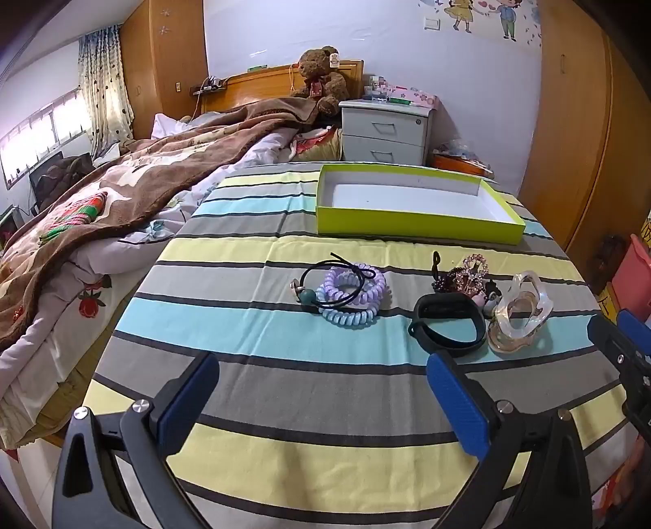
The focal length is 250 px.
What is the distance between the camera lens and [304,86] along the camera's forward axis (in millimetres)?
1090

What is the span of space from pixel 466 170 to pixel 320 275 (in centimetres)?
125.3

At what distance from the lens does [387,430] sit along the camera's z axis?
5.16 inches

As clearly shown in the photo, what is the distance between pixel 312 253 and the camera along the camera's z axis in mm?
255

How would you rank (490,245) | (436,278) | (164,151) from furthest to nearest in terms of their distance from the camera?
(164,151)
(490,245)
(436,278)

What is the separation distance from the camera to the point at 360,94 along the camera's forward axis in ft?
3.75

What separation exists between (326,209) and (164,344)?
0.20 metres

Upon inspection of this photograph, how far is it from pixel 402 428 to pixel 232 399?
0.11m

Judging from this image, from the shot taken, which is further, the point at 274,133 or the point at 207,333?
the point at 274,133

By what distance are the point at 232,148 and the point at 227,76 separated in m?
1.42

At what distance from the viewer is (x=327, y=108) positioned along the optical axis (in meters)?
0.99

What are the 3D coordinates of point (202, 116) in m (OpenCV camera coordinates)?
(-0.900, -1.227, 1.427)

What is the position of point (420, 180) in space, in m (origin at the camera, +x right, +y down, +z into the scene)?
(0.161, -0.162, 0.364)

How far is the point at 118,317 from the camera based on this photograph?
0.43 m

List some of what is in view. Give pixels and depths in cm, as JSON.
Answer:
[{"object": "black wristband", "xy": [450, 326], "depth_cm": 18.6}, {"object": "empty lime-green box lid", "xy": [415, 228], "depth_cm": 26.3}, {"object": "striped table", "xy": [285, 391], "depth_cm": 15.4}, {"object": "brown blanket", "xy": [143, 175], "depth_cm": 64.3}]

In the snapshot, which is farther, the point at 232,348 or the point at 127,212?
the point at 127,212

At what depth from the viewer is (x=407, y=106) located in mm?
924

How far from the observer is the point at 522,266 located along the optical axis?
0.769 ft
